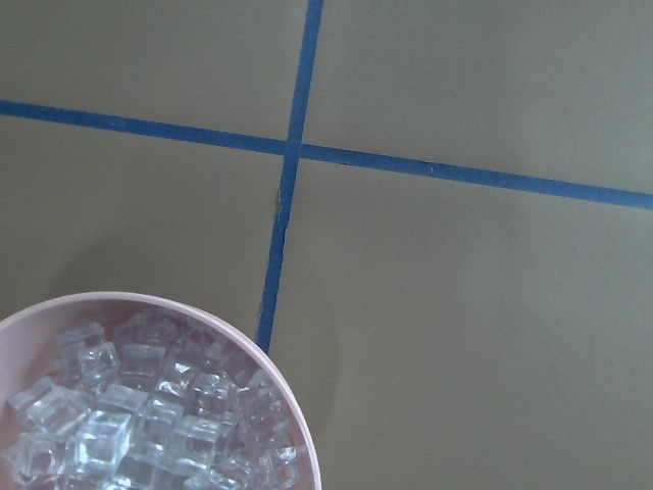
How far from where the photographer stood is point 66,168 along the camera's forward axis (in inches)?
12.67

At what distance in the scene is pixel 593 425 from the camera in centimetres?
31.7

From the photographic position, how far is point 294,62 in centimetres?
32.0

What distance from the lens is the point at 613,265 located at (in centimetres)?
31.7

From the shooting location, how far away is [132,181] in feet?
1.054

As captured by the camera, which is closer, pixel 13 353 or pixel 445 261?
pixel 13 353

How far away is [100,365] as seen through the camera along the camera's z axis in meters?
0.268

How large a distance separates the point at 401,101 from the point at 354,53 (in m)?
0.046

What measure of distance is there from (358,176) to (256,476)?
197 mm

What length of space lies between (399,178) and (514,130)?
84 mm

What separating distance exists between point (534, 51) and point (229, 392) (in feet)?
0.970

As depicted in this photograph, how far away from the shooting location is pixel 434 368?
0.318m

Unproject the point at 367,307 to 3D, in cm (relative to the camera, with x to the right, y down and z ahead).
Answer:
(2.7, 4.3, 31.9)

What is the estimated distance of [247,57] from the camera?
32.1cm

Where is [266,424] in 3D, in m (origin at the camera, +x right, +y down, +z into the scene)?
(-0.036, 0.107, 0.279)

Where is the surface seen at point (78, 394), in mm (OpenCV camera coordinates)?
(-143, 86, 269)

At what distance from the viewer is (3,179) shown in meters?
0.323

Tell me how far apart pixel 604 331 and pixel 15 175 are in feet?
1.357

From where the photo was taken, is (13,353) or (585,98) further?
(585,98)

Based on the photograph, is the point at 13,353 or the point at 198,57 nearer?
the point at 13,353

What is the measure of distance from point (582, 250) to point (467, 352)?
103 millimetres
